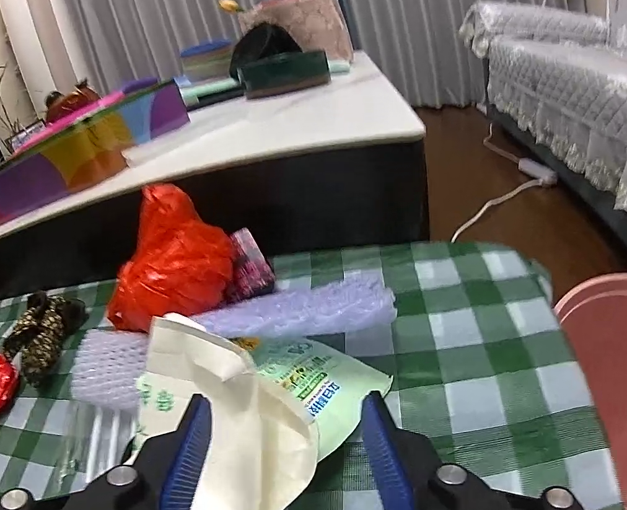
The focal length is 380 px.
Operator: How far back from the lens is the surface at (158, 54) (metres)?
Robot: 1.863
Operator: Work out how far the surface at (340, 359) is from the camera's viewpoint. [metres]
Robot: 0.221
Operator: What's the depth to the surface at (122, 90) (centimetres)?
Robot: 73.8
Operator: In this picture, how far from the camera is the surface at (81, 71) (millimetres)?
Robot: 1620
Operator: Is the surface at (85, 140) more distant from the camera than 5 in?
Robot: yes
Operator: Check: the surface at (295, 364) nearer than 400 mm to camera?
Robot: yes
